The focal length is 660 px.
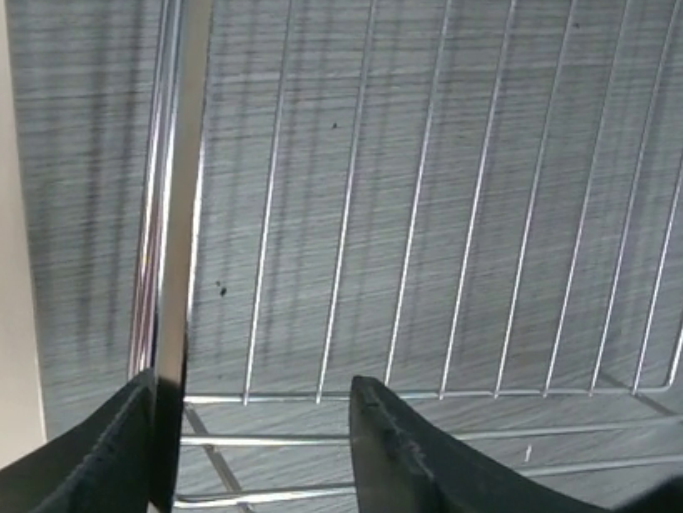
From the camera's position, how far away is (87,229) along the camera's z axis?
210 millimetres

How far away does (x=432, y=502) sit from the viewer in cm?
8.1

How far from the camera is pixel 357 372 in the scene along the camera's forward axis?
274 millimetres

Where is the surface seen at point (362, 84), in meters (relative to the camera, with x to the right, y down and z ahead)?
(0.007, -0.065, 0.258)

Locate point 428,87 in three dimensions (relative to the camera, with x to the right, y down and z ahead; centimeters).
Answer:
(3.4, -6.8, 27.5)

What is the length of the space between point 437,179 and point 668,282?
0.171 meters

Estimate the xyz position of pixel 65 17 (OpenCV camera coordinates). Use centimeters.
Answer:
(-8.5, -7.4, 19.9)

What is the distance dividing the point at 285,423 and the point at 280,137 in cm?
11.2

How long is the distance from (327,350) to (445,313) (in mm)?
61

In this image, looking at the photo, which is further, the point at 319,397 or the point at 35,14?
the point at 319,397

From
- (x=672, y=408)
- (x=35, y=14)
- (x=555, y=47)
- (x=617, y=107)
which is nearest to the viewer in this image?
(x=35, y=14)

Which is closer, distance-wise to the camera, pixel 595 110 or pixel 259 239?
pixel 259 239

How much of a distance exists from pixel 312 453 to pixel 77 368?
0.105m

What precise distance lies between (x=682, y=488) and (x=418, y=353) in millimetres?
251

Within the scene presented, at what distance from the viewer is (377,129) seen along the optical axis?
26.4 cm

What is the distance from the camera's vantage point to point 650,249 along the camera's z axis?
361mm

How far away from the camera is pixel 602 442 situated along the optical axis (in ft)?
1.194

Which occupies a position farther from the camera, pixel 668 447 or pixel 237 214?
pixel 668 447

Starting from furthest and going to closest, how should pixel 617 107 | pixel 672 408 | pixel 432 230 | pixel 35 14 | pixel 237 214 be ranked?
pixel 672 408 → pixel 617 107 → pixel 432 230 → pixel 237 214 → pixel 35 14

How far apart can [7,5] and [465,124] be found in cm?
18.0

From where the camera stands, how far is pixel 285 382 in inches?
10.11

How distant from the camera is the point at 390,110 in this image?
0.874ft

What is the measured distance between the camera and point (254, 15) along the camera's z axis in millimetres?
232
